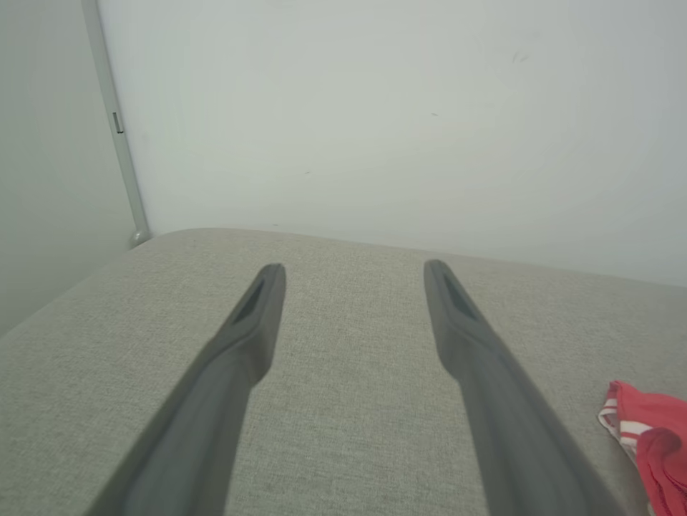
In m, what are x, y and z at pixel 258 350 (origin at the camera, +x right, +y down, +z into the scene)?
(-0.019, 0.021, 0.082)

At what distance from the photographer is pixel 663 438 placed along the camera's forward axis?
0.608 ft

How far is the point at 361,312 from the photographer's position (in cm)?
34.3

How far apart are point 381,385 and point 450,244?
0.427m

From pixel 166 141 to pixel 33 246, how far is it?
27.0cm

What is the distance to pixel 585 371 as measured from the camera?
278mm

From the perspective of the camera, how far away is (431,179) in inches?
23.39

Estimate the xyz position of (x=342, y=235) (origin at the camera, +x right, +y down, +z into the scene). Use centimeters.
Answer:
(-0.2, -4.4, 68.5)

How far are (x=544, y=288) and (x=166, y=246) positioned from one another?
0.475 metres

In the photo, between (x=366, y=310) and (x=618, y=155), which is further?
(x=618, y=155)

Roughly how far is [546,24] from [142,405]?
0.634m

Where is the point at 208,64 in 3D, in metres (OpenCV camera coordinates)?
(-0.222, -0.319, 0.584)

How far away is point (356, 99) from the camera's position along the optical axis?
56.2 centimetres

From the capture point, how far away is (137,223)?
756mm

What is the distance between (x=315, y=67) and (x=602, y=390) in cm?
55.7

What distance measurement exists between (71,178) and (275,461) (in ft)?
1.974

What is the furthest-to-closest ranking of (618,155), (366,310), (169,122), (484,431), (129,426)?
(169,122)
(618,155)
(366,310)
(129,426)
(484,431)

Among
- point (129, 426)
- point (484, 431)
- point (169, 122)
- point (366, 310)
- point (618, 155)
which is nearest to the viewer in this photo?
point (484, 431)

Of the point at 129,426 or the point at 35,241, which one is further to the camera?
the point at 35,241

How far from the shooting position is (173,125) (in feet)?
2.138

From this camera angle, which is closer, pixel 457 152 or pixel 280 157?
pixel 457 152

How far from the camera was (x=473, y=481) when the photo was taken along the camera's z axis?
8.19 inches

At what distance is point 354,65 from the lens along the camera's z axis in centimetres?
53.8
